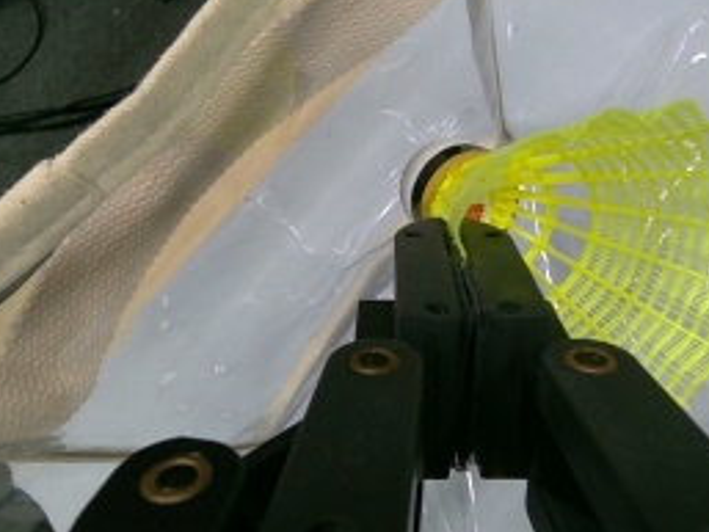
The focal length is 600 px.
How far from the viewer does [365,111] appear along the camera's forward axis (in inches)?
12.97

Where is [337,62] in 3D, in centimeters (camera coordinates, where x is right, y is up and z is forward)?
(-0.4, 5.6, 16.4)

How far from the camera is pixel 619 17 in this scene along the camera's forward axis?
29.5 centimetres

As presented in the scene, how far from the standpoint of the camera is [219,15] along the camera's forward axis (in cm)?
10.6

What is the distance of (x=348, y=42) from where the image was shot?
16.1cm

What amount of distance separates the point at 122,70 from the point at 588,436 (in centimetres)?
139.1

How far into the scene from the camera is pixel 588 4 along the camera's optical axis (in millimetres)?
302

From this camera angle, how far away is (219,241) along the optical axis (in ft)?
1.122

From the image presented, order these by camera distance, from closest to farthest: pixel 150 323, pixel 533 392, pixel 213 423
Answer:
pixel 533 392
pixel 213 423
pixel 150 323

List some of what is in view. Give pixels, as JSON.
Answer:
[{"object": "yellow shuttlecock", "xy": [635, 243]}]

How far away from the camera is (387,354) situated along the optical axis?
7.8cm

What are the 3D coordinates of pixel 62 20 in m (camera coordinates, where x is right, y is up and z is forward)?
(-0.644, 0.544, 1.376)

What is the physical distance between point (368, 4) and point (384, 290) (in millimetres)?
167

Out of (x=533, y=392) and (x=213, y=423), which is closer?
(x=533, y=392)

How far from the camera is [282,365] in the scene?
1.020 ft

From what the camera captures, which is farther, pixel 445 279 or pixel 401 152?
pixel 401 152

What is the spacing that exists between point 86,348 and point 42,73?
1410 millimetres

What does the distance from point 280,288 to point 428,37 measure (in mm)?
160
